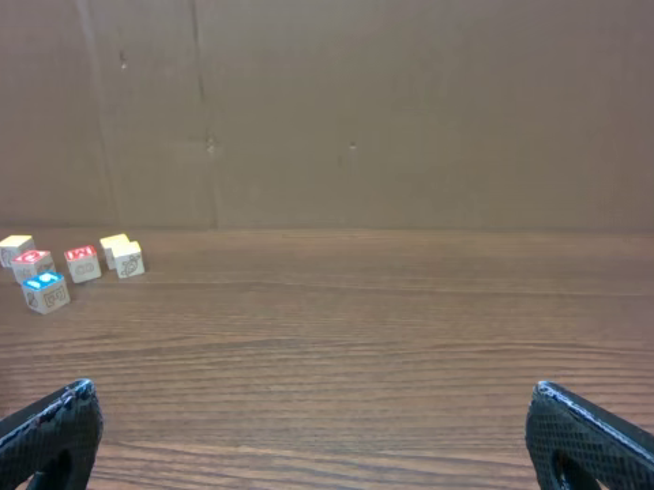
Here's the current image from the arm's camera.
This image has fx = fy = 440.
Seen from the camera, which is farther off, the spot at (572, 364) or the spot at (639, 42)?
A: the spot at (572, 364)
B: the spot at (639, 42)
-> B
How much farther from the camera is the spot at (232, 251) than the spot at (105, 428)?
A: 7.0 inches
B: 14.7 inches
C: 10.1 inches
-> C
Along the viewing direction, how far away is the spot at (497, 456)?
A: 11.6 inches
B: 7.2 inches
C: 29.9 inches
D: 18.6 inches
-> A
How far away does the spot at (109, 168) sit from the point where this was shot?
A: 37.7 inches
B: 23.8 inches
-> B
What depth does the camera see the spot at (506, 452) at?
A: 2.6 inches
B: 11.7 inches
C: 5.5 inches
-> B
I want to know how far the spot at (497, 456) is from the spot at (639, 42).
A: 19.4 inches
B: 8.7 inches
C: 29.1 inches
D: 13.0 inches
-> A
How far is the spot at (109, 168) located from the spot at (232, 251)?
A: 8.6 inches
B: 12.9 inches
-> A
